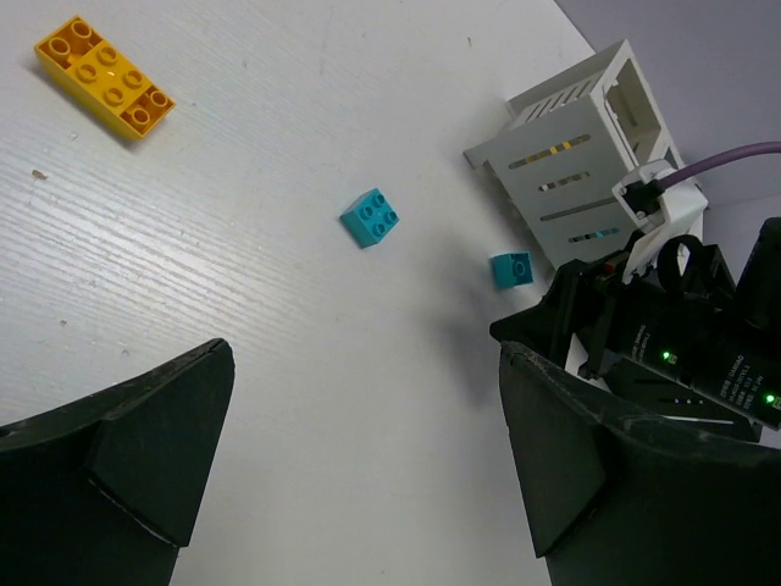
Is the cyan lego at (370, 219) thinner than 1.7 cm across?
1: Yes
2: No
2
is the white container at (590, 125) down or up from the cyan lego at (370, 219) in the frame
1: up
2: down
1
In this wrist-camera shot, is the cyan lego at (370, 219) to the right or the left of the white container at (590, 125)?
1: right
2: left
2
